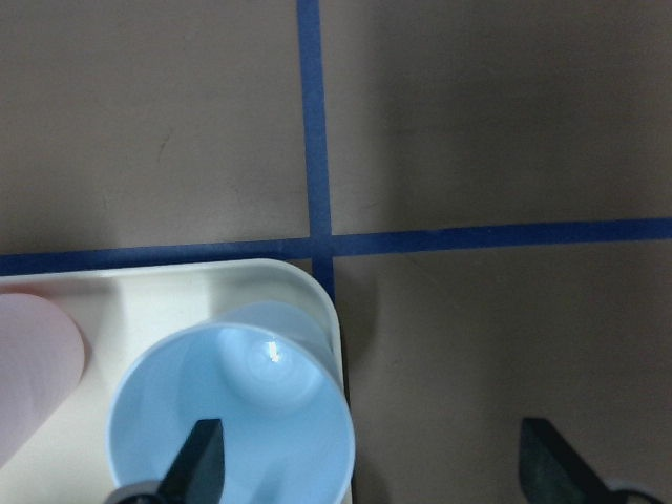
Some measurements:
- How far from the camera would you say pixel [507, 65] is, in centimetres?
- 21.5 cm.
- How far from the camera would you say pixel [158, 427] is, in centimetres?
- 17.8 cm.
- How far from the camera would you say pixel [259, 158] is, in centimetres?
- 22.2 cm.
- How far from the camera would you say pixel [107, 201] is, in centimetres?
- 22.6 cm.
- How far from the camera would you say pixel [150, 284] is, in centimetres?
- 22.7 cm.
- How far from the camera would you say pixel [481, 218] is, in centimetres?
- 22.4 cm.
